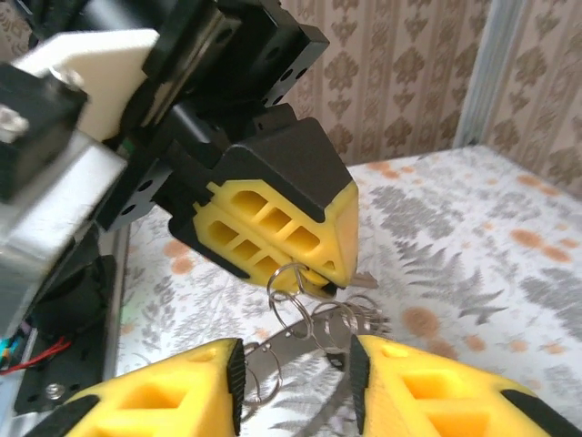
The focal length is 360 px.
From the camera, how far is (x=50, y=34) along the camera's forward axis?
123mm

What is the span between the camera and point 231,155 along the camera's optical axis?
4.29 inches

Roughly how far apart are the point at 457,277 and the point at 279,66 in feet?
1.318

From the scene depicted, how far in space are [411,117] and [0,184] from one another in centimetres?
79.3

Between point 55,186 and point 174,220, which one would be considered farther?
point 174,220

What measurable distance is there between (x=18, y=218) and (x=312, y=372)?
1.072 ft

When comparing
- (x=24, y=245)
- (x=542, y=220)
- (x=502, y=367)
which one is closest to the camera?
(x=24, y=245)

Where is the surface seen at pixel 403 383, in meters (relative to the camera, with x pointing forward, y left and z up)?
(0.066, -0.020, -0.031)

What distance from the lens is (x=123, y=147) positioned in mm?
123

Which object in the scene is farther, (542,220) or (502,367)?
(542,220)

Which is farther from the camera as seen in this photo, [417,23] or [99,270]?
[417,23]

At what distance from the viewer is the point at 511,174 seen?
0.651 m

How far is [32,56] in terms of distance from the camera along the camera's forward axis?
0.075 meters

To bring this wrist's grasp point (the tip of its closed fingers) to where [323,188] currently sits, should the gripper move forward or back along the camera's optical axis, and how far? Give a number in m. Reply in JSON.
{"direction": "forward", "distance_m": 0.029}

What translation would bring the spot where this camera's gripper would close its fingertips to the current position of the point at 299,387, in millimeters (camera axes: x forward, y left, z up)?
(241, -4, -124)

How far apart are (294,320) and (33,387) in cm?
25.8

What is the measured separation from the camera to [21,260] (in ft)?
0.212

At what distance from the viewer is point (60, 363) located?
1.141ft

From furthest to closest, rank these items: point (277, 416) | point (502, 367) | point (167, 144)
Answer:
1. point (502, 367)
2. point (277, 416)
3. point (167, 144)

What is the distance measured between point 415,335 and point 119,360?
1.018 feet

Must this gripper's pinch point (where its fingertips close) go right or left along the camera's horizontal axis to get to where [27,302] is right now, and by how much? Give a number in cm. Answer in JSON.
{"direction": "left", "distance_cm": 5.7}

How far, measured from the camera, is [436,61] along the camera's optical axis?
2.309ft

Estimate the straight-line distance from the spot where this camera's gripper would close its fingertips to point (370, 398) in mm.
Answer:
22

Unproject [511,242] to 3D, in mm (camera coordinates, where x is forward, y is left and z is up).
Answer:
(497, -307, -34)

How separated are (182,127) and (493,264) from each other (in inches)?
18.54

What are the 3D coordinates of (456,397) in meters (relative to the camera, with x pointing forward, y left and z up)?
(0.070, -0.032, -0.035)

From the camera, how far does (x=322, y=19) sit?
59.9cm
